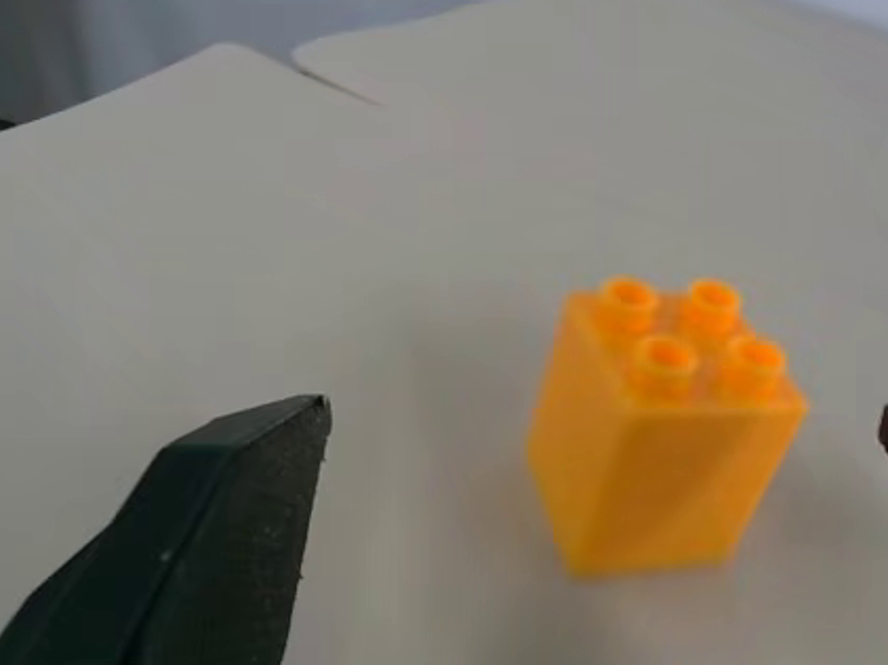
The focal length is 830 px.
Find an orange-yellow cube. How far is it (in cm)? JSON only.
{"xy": [661, 421], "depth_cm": 14.1}
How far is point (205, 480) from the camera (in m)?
0.07
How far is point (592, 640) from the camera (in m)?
0.14
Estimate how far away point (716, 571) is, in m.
0.16
